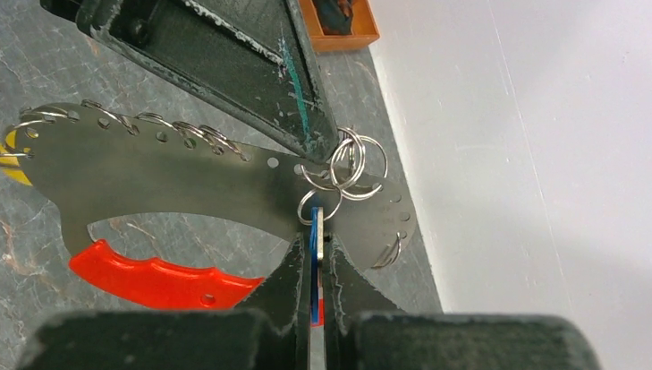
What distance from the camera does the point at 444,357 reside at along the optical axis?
32 mm

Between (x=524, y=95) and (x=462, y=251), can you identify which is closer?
(x=524, y=95)

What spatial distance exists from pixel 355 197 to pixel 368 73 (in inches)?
27.06

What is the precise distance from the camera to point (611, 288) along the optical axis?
0.63 metres

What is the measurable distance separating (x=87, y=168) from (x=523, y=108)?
69.1cm

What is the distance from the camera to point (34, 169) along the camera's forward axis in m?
0.14

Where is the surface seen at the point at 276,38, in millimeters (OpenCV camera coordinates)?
(-16, -48, 129)

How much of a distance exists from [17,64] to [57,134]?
12.73 inches

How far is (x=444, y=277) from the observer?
81.5cm

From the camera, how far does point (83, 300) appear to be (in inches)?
14.37

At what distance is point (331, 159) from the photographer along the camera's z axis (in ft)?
0.47

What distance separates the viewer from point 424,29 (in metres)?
0.76

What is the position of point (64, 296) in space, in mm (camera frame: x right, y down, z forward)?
(-245, 104, 355)

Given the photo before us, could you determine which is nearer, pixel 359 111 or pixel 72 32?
pixel 72 32

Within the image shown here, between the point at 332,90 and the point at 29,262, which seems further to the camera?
the point at 332,90

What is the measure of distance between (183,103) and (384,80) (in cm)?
46.4

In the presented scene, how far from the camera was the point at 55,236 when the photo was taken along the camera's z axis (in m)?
0.36

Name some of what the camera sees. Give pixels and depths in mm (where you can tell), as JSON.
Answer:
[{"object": "blue key", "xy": [313, 250], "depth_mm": 122}, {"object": "keyring", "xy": [348, 164]}]
